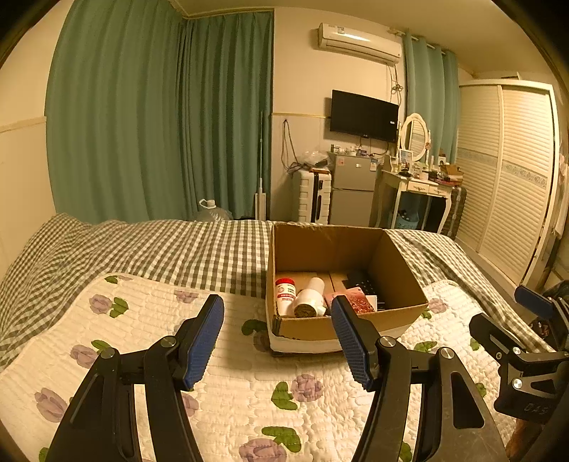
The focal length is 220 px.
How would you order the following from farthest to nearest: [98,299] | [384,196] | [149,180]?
1. [384,196]
2. [149,180]
3. [98,299]

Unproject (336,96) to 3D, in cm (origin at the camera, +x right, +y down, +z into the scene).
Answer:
(56.8, -137.0, 165.4)

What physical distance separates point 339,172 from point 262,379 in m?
1.72

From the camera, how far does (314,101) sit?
1758 mm

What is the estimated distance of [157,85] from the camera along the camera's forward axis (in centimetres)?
119.7

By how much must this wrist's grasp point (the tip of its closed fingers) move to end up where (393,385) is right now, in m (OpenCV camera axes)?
(0.037, 0.011, -0.080)

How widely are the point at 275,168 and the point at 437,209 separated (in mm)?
1837

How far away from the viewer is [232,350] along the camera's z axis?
0.28 meters

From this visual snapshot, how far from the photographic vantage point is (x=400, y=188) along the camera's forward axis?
1.67 meters

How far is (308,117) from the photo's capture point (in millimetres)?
1834

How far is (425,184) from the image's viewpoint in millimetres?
1631

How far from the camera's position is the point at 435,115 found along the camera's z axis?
5.337 ft

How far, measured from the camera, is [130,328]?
0.849 ft

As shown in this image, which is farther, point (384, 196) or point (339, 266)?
point (384, 196)

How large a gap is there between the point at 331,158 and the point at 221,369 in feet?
5.97

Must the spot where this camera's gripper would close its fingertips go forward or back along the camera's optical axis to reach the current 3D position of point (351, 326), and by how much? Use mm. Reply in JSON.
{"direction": "back", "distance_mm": 46}

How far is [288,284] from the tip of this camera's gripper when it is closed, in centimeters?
22.8

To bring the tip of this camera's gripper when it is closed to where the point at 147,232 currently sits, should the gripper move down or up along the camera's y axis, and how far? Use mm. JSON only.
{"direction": "up", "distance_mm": 62}

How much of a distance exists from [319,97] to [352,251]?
195.6cm

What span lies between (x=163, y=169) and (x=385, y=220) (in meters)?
2.23

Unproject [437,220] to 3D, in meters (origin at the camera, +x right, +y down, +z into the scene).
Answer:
(1.786, -0.249, 1.919)

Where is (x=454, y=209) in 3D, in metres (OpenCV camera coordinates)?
(1.911, -0.356, 1.745)

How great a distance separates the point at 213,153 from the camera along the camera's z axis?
201.9cm

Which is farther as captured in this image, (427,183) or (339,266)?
(427,183)

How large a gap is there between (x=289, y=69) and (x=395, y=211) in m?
1.68

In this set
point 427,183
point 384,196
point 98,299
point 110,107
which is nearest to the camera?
point 98,299

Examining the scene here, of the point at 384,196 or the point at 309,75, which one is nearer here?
the point at 309,75
